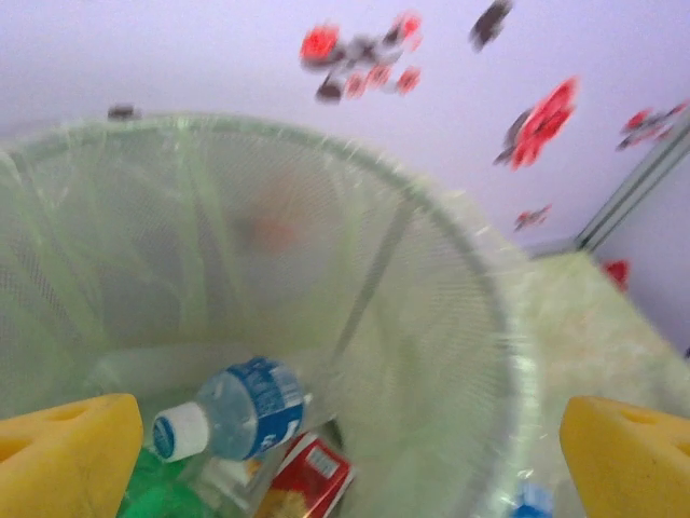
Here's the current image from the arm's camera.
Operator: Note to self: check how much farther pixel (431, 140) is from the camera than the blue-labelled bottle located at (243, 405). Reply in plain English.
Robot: Along the viewing axis, pixel (431, 140) lies beyond the blue-labelled bottle located at (243, 405) by 19.0 cm.
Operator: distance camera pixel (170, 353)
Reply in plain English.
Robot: Judging by eye, pixel (170, 353) is 33.8 cm from the camera.
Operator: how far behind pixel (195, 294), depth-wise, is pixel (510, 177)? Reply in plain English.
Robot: With pixel (195, 294) set to zero depth, pixel (510, 177) sits at 21.7 cm.
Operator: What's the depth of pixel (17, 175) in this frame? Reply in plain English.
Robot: From where the picture was taken, pixel (17, 175) is about 20.6 cm away.
